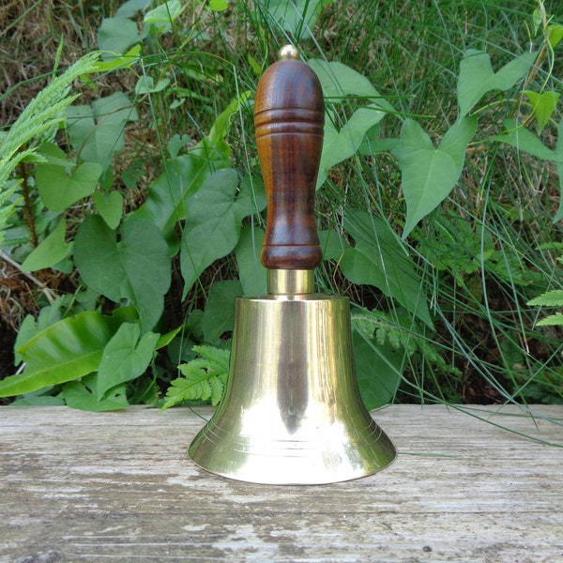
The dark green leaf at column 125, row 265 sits 676 millimeters from the camera.
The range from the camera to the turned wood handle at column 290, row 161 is 495 millimeters.
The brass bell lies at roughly 512 millimeters from the camera.
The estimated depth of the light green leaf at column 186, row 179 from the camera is 712 millimeters.
